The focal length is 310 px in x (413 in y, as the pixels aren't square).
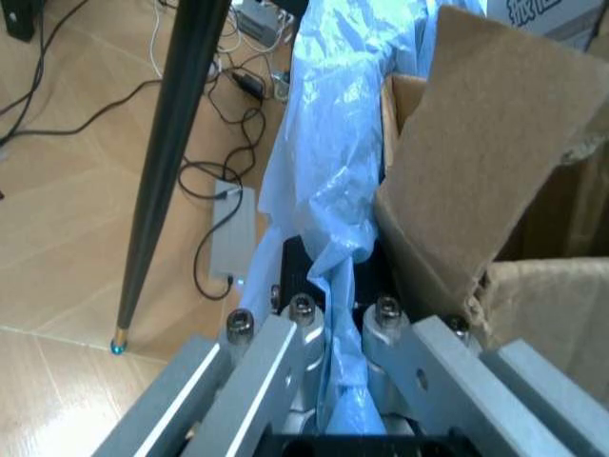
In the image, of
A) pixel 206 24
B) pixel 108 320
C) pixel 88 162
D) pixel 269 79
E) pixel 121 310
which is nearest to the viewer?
pixel 206 24

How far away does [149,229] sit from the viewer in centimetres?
49.2

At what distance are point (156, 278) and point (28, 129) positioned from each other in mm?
465

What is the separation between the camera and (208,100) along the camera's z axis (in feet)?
4.023

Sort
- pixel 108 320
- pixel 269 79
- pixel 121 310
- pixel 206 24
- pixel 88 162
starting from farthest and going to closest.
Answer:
pixel 269 79, pixel 88 162, pixel 108 320, pixel 121 310, pixel 206 24

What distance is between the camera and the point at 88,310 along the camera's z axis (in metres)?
0.732

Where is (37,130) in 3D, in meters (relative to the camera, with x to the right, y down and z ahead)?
(-0.733, -0.206, 0.846)

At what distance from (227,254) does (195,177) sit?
25.9 centimetres

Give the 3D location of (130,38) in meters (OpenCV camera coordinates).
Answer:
(-0.650, -0.547, 1.163)

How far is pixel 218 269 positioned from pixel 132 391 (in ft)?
1.019

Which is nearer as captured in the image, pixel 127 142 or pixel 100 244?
pixel 100 244

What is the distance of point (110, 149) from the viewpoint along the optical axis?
0.936 meters

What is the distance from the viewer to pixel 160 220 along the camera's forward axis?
490 millimetres

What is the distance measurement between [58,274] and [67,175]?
0.739 feet

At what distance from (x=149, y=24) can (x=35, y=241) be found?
2.703ft

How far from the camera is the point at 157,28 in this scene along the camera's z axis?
125.4 centimetres

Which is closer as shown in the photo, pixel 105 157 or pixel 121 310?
pixel 121 310

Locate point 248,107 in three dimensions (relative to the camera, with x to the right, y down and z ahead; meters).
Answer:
(-0.225, -0.395, 1.318)

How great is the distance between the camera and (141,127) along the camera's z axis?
1.026 metres

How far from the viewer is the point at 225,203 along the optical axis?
101.0 centimetres

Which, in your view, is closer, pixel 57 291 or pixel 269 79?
pixel 57 291

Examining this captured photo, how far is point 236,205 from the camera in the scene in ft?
3.361

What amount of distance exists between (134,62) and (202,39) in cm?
98.7
